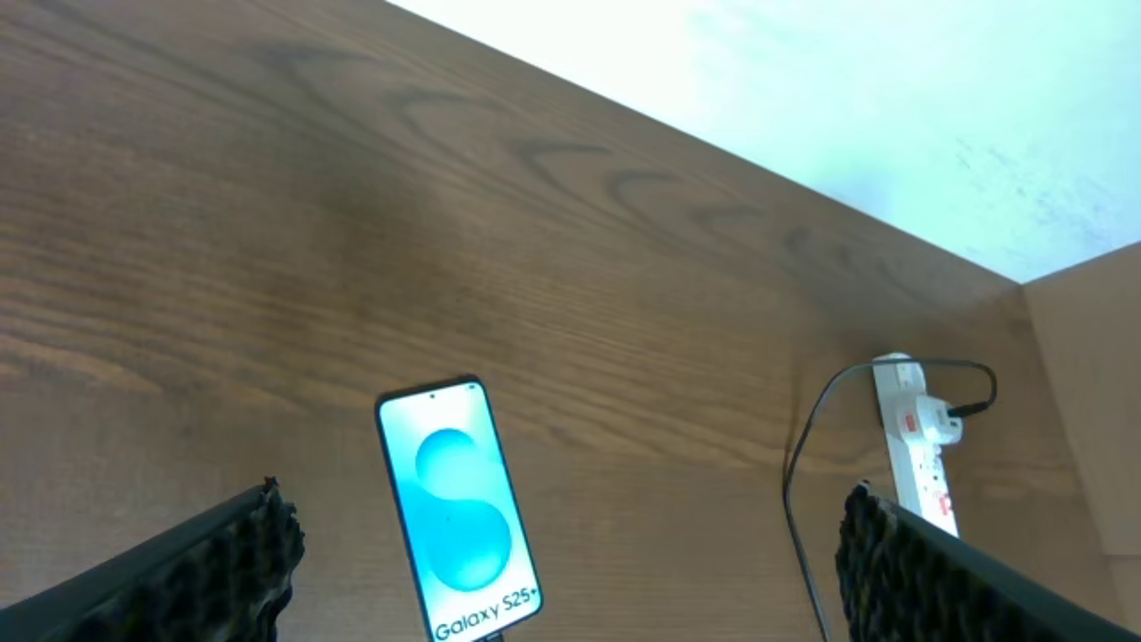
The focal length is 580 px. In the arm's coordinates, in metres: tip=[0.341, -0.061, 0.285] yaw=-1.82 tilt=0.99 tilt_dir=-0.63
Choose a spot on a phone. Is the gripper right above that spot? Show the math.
Phone: pixel (460, 523)
Spot straight below the gripper: (315, 566)
Gap right in the image ≈ 0.081 m
Gap up in the image ≈ 0.027 m
Image right, in the arm's axes = (cos(yaw), sin(yaw)) = (cos(-1.82), sin(-1.82)) = (-0.247, -0.969)
Image up, in the arm's axes = (-sin(yaw), cos(yaw)) = (0.969, -0.247)
Move = gap right × image right + gap up × image up = 0.081 × (-0.247, -0.969) + 0.027 × (0.969, -0.247) = (0.006, -0.085) m
Target = tip + move = (0.341, -0.061) + (0.006, -0.085) = (0.347, -0.146) m
Distance to move = √(0.006² + (-0.085)²) = 0.085 m
Lined up (within 0.02 m)? 0.085 ≥ 0.02, so no
